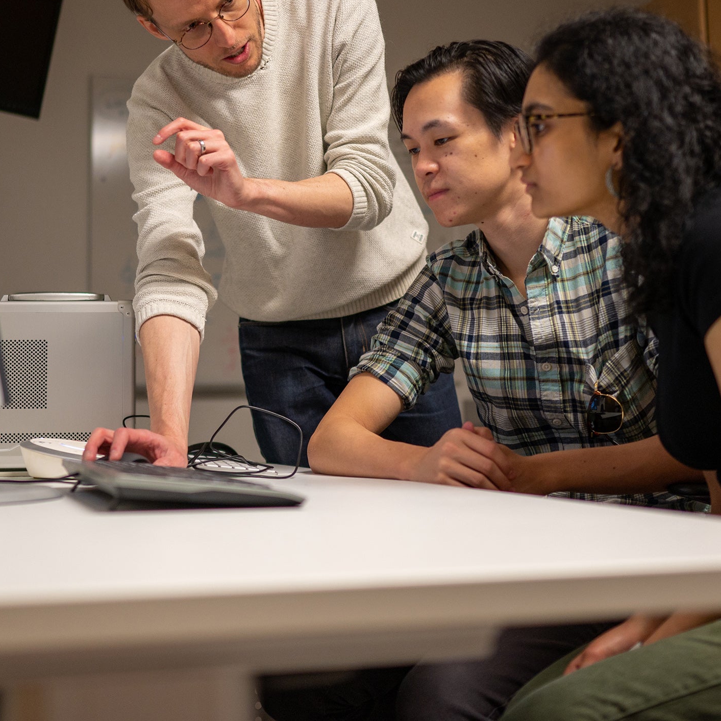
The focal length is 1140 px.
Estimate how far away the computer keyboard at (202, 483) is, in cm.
88.3
